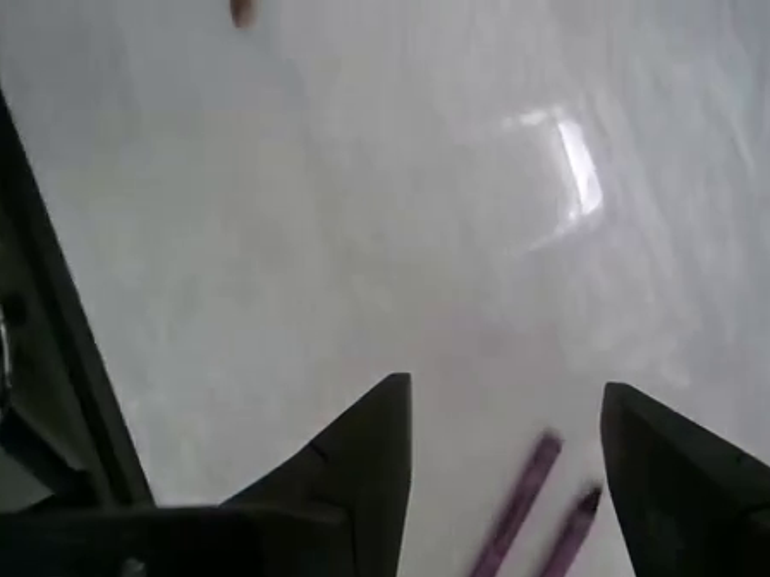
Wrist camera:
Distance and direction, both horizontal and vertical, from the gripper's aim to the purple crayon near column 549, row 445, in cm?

Right 2 cm, down 7 cm.

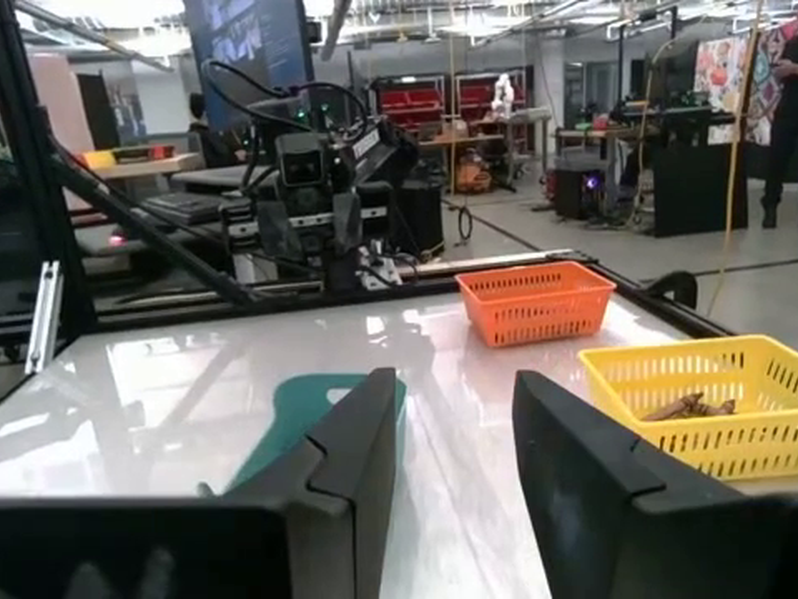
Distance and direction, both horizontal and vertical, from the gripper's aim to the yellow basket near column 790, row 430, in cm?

Right 22 cm, down 13 cm.

